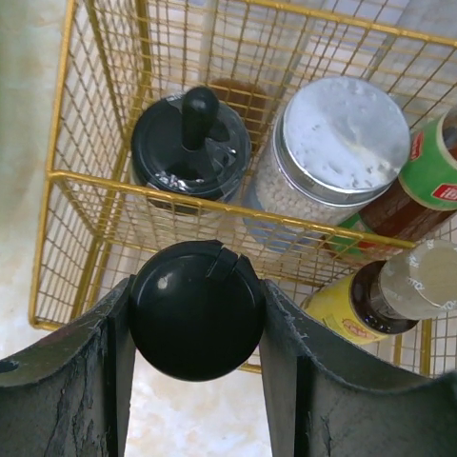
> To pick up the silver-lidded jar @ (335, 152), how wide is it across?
Around 2 inches
